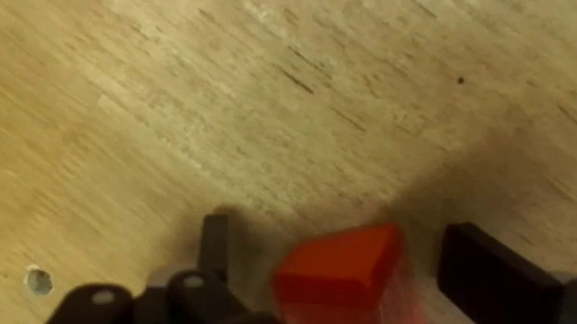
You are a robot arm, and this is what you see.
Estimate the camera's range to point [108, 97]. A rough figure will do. 160 mm
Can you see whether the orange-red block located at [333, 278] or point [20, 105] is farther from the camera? point [20, 105]
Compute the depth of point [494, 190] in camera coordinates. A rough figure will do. 154 mm
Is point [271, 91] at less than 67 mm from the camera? no
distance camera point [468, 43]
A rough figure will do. 148 mm
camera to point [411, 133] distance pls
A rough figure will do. 154 mm
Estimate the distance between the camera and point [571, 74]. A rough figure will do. 147 mm
